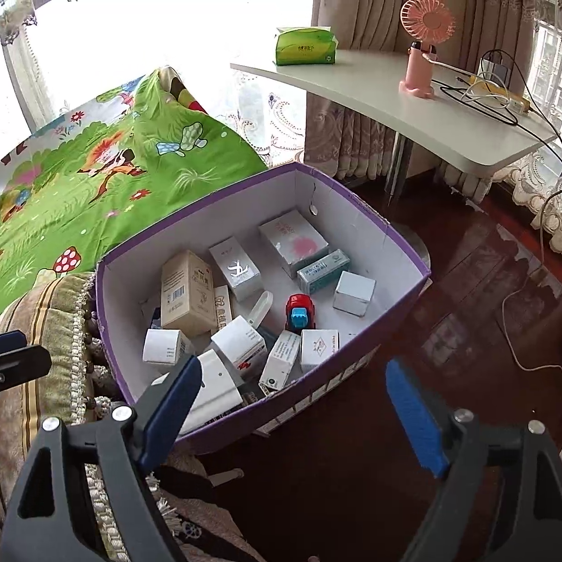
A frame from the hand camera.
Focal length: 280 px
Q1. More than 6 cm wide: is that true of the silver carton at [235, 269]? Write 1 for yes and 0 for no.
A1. 0

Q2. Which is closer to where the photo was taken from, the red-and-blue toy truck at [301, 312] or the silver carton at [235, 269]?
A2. The red-and-blue toy truck, I think.

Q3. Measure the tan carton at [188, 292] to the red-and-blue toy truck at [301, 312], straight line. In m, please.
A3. Somewhere around 0.132 m.

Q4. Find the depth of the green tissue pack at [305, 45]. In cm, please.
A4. About 43.3 cm.

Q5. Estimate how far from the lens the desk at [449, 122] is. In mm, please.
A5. 288 mm.

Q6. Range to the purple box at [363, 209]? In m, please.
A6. Looks like 0.313 m.

